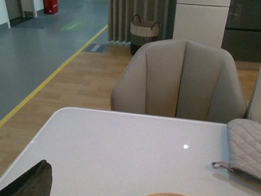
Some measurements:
Q1. Tell me the distance between the camera and pixel 215,178.
A) 575 millimetres
B) 2664 millimetres
C) 1237 millimetres
A1. A

Q2. How much distance separates the camera from pixel 161,110?
A) 939 millimetres
B) 480 millimetres
A2. A

Q3. Give the depth of pixel 84,159 relative to the camera.
A) 632 millimetres
B) 1362 millimetres
A3. A

Q4. Depth-wise, pixel 203,75 or pixel 103,162: which comes first?
A) pixel 103,162
B) pixel 203,75
A4. A

Q5. Distance of pixel 161,110 relative to pixel 203,75?
A) 103 millimetres
B) 349 millimetres
C) 190 millimetres
A5. C

Q6. Pixel 148,66 — depth?
A) 900 millimetres
B) 113 millimetres
C) 451 millimetres
D) 226 millimetres
A6. A

